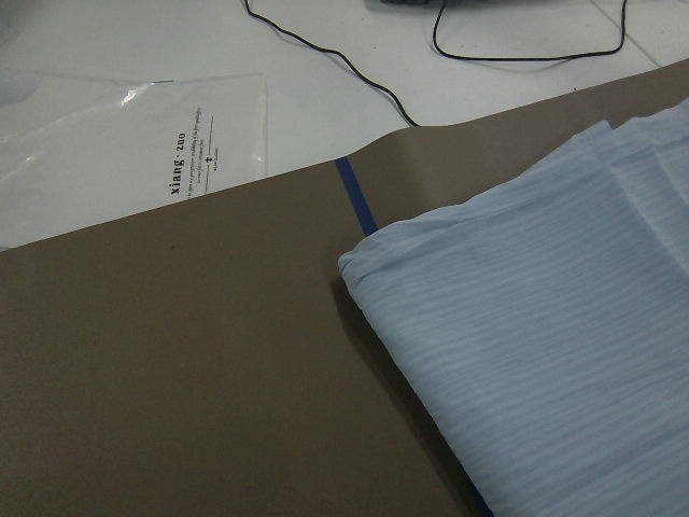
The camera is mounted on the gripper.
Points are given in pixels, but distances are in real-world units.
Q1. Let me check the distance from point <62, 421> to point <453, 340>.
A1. 23.3cm

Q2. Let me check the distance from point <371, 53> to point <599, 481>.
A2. 52.5cm

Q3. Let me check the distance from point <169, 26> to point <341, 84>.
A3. 26.6cm

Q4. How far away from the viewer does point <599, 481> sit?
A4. Approximately 25.0cm.

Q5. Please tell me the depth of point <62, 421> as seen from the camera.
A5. 29.3cm or so.

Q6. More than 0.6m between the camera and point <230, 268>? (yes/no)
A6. No.

